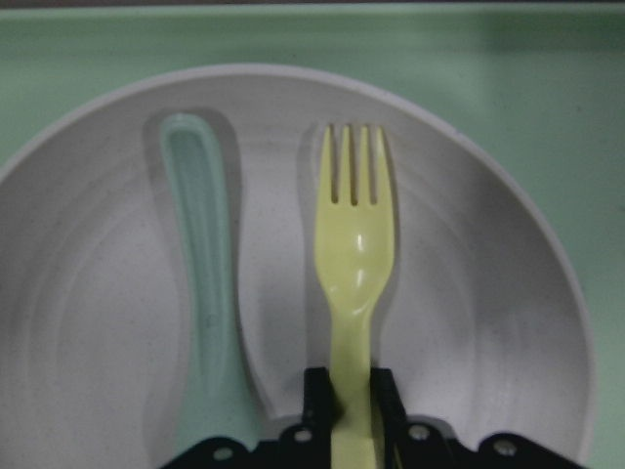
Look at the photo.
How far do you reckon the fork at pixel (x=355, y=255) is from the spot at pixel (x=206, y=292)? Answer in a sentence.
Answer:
The vector from the fork at pixel (x=355, y=255) to the spot at pixel (x=206, y=292) has a length of 5.0 cm.
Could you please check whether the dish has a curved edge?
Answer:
Yes, it does.
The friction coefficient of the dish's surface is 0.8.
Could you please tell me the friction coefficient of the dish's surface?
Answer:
The friction coefficient of the dish's surface is 0.8.
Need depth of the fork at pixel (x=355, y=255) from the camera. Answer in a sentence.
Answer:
The photo places the fork at pixel (x=355, y=255) at a depth of 14.4 cm.
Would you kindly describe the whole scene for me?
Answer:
A round, greyish plate or shallow bowl rests on a pale green surface. A yellow fork and a teal utensil, with its rounded handle end pointing up the image, lie in it side by side. Black gripper fingers reach in from the bottom edge, around the fork's handle.
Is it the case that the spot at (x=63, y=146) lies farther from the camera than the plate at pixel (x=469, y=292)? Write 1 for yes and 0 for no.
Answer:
0
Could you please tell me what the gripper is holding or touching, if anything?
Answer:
The black gripper fingers are on either side of a yellow fork's handle and appear to be gripping it.
